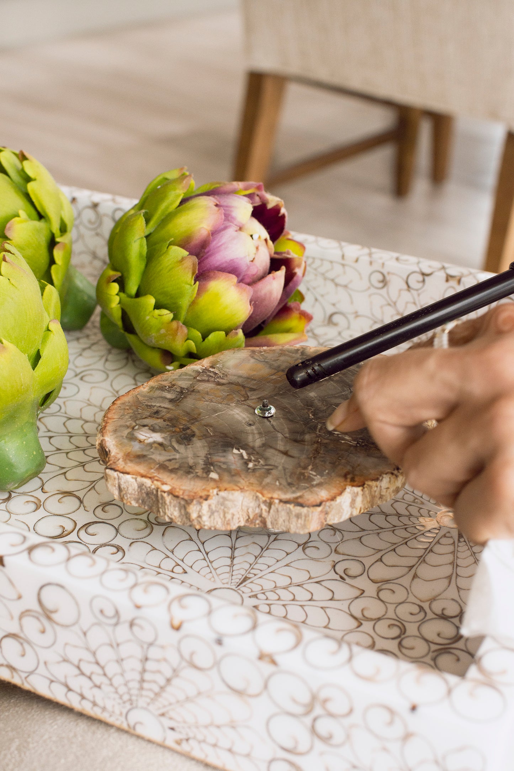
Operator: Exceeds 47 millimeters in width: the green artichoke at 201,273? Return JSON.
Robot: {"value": true}
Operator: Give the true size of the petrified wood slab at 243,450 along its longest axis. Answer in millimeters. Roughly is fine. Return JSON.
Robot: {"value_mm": 124}
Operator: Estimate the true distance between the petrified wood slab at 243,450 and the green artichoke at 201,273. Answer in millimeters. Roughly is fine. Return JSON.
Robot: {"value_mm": 101}
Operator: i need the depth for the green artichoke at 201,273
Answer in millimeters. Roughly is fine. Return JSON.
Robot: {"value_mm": 531}
